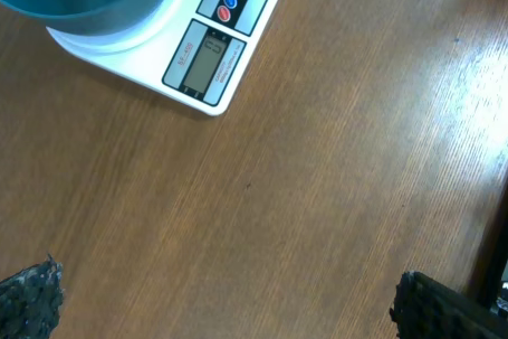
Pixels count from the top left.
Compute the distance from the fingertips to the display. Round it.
It measures 0.27 m.
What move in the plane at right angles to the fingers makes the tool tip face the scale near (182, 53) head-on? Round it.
Jog 0.05 m left and 0.01 m up.
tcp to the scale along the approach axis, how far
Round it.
0.27 m along the approach axis.
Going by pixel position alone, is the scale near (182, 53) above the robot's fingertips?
Yes.
